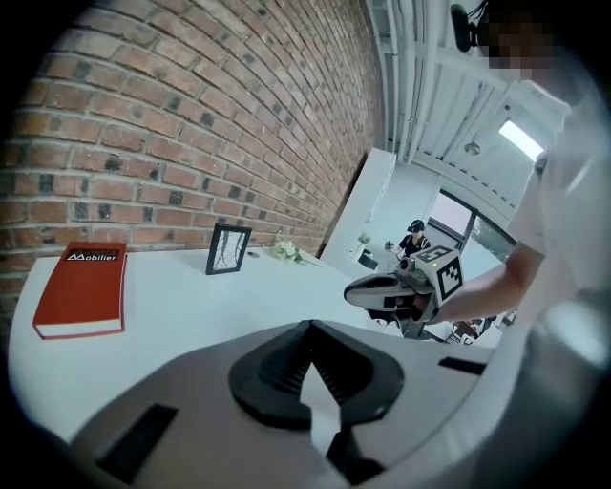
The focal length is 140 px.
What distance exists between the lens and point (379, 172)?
4.095 ft

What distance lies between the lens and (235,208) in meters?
0.514

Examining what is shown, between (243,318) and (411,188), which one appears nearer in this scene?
(243,318)

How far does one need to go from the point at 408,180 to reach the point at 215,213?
2.939 m

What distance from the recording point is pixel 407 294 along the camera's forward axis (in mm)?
179

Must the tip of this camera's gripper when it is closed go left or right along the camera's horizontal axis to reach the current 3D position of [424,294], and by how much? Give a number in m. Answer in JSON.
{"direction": "right", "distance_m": 0.167}

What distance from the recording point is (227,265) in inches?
16.12

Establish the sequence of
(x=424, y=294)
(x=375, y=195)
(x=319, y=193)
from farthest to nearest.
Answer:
(x=375, y=195) > (x=319, y=193) > (x=424, y=294)

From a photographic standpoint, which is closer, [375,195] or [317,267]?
[317,267]

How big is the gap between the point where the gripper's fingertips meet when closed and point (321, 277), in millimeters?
628

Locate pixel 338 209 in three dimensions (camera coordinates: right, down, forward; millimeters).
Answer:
(330, -393, 1483)

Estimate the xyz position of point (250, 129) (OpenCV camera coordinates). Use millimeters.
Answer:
(-191, -397, 390)

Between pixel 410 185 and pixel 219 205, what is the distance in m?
2.907

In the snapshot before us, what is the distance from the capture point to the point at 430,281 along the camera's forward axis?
17.7 centimetres

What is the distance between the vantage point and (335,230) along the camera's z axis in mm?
1455

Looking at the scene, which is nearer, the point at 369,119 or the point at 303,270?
the point at 303,270

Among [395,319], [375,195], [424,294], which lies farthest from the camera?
[375,195]

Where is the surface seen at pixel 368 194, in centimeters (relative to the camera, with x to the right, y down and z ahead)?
(60.2, -51.2, 130.2)

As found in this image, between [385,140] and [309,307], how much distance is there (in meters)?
2.586

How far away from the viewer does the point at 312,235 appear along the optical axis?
4.081 ft

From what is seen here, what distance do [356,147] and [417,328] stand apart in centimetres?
140.7

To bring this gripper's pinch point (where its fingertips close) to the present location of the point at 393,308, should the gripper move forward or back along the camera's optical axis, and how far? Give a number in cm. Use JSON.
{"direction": "forward", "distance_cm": 7.6}

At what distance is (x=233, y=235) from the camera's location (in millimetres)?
382

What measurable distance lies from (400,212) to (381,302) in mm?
2667

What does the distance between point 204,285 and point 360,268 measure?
132.6 centimetres

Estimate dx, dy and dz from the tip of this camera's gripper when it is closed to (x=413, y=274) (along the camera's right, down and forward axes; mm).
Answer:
(165, -8, 92)

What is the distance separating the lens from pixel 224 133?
0.334 meters
